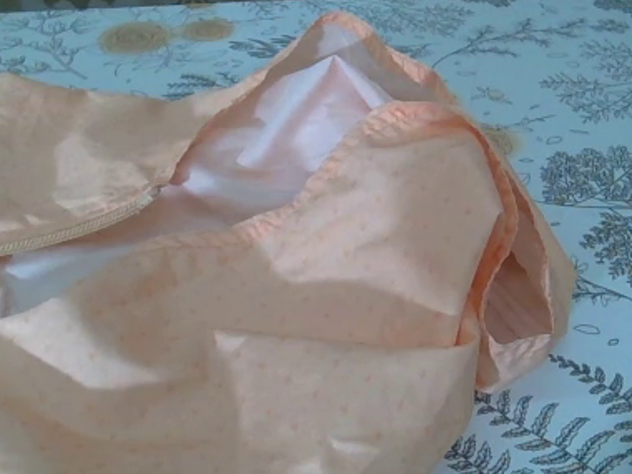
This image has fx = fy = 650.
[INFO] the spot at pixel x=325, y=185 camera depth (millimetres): 213
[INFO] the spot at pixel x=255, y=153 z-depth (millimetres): 246
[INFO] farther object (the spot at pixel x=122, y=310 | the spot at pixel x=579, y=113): spot at pixel x=579, y=113
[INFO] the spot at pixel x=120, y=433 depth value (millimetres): 155
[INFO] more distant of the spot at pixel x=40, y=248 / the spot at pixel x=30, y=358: spot at pixel x=40, y=248
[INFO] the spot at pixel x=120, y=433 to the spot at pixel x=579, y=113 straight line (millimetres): 260
